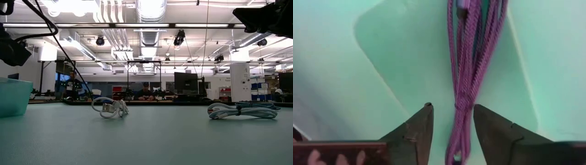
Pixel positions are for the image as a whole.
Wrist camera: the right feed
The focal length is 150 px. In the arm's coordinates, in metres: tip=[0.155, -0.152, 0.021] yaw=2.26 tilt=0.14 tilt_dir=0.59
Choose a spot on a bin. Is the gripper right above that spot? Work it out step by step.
Bin: at (399, 60)
Spot straight below the gripper: (453, 98)
Error right in the picture: about -0.045 m
Error up in the picture: about 0.028 m
Picture right, in the arm's axes = (cos(yaw), sin(yaw)) = (cos(2.26), sin(2.26)) = (-0.636, 0.772)
Picture up, in the arm's axes = (-sin(yaw), cos(yaw)) = (-0.772, -0.636)
Move = error right * picture right + error up * picture up = -0.045 * (-0.636, 0.772) + 0.028 * (-0.772, -0.636) = (0.007, -0.053) m
Target = tip + move = (0.155, -0.152) + (0.007, -0.053) = (0.162, -0.205) m
Length of the move = sqrt(0.007^2 + (-0.053)^2) = 0.053 m
Lined up (within 0.02 m)? 0.053 >= 0.02, so no
